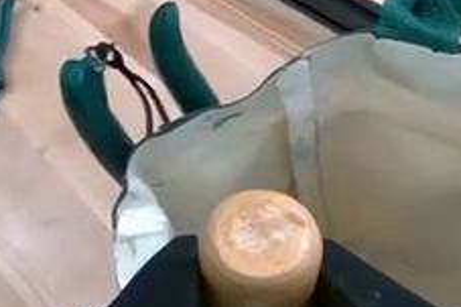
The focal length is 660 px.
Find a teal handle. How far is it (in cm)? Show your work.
Pixel: (175, 66)
Opposite edges: (155, 11), (197, 108)
Span in pixels = √((197 - 155)² + (108 - 11)²) = 106 px
Physical span ≈ 3.5 cm
Distance = focal length × physical span / span in pixels = 660 × 3.5 / 106 = 21.8 cm
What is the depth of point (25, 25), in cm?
50.9
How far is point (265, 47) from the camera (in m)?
0.42
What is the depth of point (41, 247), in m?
0.39
